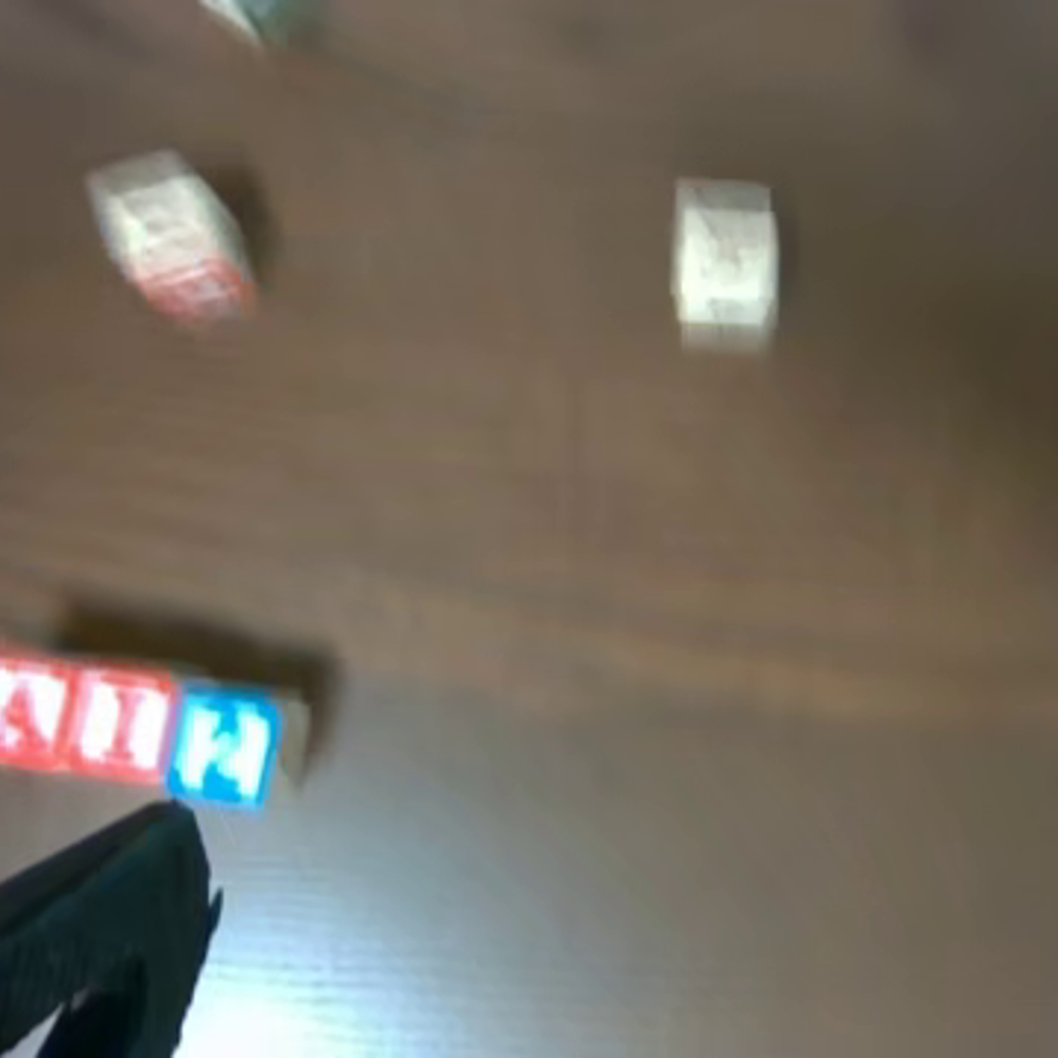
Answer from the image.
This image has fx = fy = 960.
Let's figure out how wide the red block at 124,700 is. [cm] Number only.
3.1
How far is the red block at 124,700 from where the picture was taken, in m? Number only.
0.283
